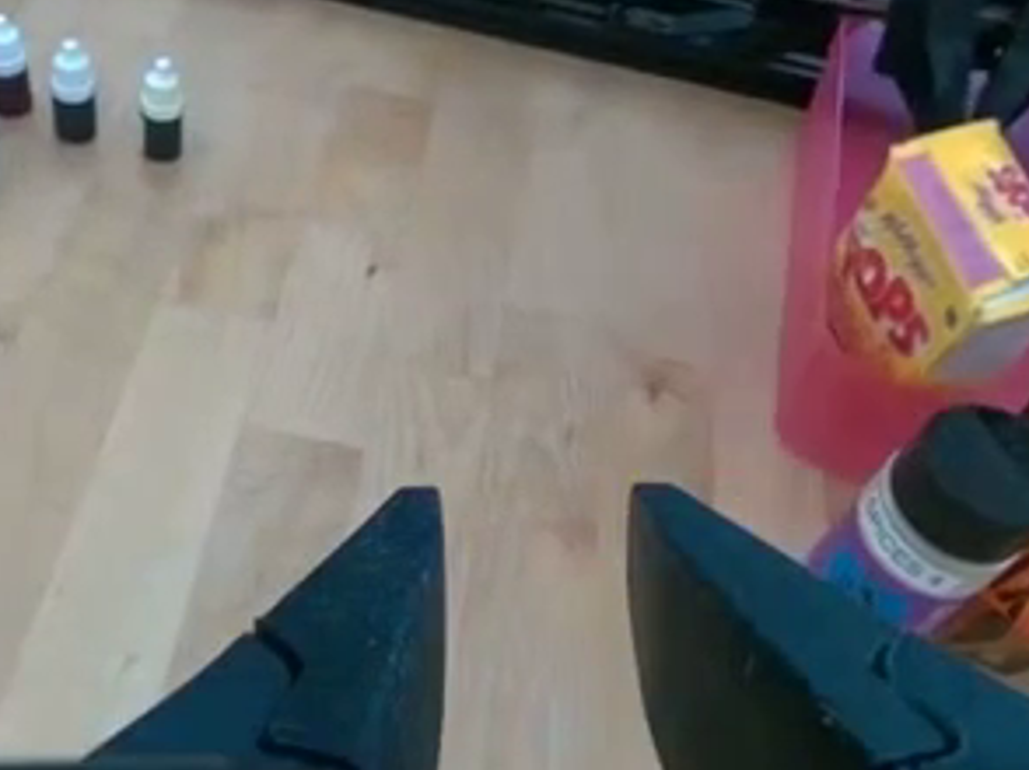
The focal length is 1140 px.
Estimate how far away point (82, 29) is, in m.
0.564
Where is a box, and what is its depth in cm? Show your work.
Pixel: (957, 257)
Edge pixels: (881, 173), (1003, 370)
Span in pixels = √((1003 - 881)² + (370 - 173)²) = 232 px
Physical span ≈ 7.9 cm
Depth = focal length · physical span / span in pixels = 1140 · 7.9 / 232 = 38.8 cm
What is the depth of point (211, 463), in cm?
41.8
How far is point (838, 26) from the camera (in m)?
0.593
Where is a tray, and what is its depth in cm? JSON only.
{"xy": [813, 393], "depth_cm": 44.0}
